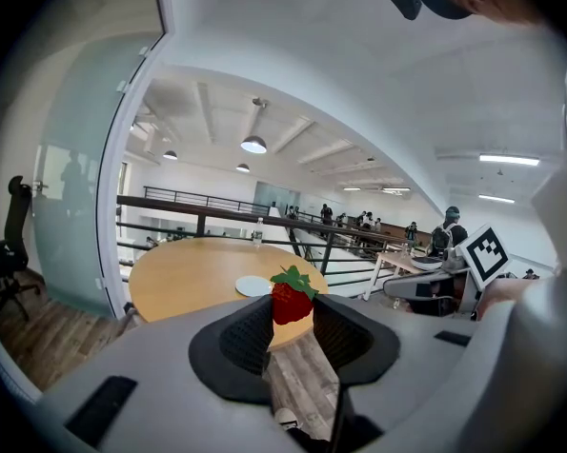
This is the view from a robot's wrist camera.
is the camera less than 0.07 m away from the red strawberry -> no
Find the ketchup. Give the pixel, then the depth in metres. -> not in frame
I'd like the distance from the camera to the spot at (300,132). (Unit: metres) Round it. -> 4.3 m
Find a plate and give the pixel. -> (252,285)
